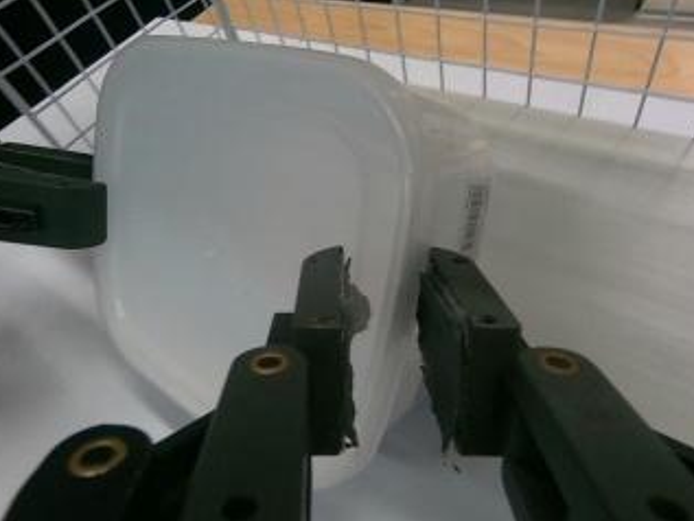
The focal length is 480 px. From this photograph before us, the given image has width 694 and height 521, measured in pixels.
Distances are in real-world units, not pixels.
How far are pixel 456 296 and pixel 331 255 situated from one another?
0.031 meters

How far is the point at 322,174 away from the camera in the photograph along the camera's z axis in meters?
0.117

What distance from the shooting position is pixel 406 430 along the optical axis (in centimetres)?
18.0

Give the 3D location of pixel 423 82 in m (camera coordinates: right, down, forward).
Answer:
(0.049, -0.114, 0.304)

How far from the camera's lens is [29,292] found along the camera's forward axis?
27.2 cm

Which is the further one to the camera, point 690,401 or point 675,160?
point 675,160

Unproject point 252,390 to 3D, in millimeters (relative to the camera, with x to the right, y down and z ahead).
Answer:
(-12, 17, 62)

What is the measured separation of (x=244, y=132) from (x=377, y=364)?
0.078 m

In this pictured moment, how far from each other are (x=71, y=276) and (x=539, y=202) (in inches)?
10.00

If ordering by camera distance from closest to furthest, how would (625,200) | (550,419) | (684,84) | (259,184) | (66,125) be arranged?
1. (550,419)
2. (259,184)
3. (625,200)
4. (684,84)
5. (66,125)

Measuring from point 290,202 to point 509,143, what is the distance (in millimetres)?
152

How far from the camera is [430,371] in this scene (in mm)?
91

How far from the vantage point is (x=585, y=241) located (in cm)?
19.4

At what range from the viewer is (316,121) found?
4.50 inches

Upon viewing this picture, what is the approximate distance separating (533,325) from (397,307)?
0.095 metres

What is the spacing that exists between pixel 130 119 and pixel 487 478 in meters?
0.177

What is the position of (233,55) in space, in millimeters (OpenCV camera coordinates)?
(-32, -57, 133)

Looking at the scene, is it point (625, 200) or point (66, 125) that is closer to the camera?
point (625, 200)

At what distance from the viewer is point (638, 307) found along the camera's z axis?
0.173 metres

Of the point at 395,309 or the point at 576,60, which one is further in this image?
the point at 576,60

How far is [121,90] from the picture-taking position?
166 mm

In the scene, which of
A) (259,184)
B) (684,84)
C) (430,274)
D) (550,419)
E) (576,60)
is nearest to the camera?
(550,419)

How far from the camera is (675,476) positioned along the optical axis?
49mm
